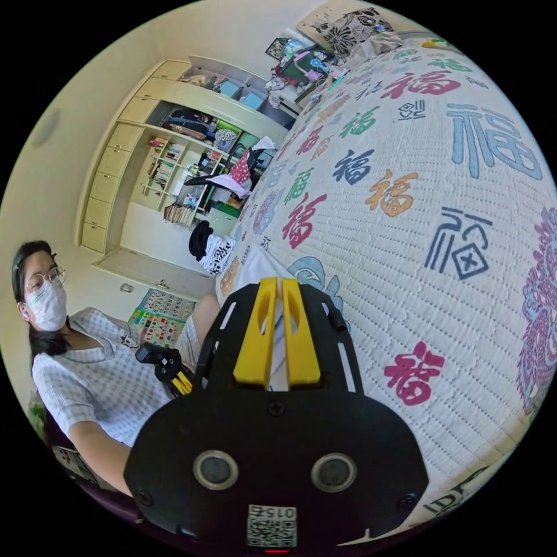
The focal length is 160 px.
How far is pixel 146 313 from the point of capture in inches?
54.28

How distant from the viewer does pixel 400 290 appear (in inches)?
4.46

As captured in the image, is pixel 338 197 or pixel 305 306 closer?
pixel 305 306

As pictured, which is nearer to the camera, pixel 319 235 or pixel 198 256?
pixel 319 235

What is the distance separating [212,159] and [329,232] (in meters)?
2.45

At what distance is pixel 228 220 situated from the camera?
217.7 centimetres

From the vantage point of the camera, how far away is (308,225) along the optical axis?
0.25 m

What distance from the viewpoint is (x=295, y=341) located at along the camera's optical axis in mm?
73

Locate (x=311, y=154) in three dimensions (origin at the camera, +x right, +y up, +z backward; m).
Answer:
(0.092, 0.332, -0.344)

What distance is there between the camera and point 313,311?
0.09 m

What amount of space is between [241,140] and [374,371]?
2.63 meters

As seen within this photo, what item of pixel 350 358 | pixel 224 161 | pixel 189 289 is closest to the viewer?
pixel 350 358

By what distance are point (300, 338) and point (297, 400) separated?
31 mm

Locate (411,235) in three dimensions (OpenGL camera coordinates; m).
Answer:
(0.120, 0.041, -0.113)

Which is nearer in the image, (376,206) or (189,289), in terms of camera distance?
(376,206)

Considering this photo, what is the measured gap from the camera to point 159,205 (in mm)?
2058

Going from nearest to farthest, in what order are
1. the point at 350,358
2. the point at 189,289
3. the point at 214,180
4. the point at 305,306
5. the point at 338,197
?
the point at 350,358, the point at 305,306, the point at 338,197, the point at 214,180, the point at 189,289

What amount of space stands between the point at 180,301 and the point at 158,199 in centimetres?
173.5

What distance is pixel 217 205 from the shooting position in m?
2.18

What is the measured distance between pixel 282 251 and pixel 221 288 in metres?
0.44

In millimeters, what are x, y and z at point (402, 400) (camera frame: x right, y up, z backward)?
(94, -88, -79)

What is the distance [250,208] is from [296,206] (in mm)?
434

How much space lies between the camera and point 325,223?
0.22 m
